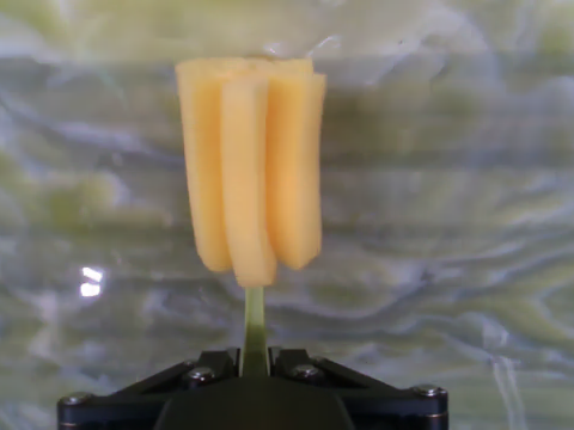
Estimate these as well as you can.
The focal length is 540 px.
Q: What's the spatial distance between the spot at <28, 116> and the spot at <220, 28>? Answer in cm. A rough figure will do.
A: Roughly 9 cm in a straight line.
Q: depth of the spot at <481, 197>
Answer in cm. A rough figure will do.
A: I'd estimate 23 cm.
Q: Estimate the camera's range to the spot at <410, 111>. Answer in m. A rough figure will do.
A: Roughly 0.20 m from the viewpoint.
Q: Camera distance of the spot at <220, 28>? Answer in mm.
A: 184 mm or so.
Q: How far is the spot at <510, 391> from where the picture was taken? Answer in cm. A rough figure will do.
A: That's 32 cm.
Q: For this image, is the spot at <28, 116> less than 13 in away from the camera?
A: yep
